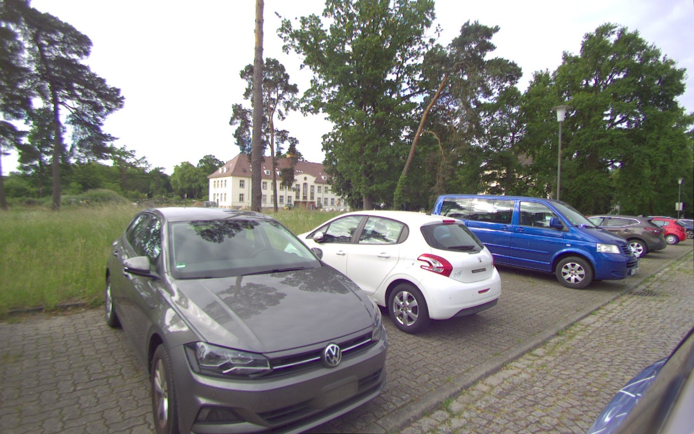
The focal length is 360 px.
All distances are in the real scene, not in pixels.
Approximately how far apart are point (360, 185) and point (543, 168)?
73.5ft

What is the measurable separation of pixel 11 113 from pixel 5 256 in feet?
137

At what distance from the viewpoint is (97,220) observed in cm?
1001

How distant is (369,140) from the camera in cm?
4436

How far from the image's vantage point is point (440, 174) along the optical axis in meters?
37.0

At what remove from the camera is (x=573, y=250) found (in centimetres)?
786

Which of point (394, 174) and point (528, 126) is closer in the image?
point (394, 174)

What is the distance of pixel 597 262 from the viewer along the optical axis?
743 cm

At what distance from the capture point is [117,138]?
40286 millimetres

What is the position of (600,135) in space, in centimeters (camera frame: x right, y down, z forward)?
(3301, -951, 4583)

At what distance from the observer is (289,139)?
5107 cm

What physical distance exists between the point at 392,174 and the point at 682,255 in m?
27.5

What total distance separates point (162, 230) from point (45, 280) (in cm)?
342

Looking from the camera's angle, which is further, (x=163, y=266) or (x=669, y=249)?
(x=669, y=249)

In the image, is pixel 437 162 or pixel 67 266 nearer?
pixel 67 266

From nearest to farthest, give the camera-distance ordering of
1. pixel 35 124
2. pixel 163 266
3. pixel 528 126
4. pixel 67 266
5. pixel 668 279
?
pixel 163 266
pixel 67 266
pixel 668 279
pixel 35 124
pixel 528 126

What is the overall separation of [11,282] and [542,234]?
976 cm

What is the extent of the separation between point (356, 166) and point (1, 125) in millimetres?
38857

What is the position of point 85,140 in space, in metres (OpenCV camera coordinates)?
(-26.70, -7.24, 37.32)

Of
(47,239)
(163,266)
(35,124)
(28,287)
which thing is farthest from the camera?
(35,124)

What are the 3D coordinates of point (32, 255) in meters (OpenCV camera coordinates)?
(-5.28, 0.69, 6.10)

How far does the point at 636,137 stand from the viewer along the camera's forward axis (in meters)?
52.6

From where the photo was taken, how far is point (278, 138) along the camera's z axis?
5272cm
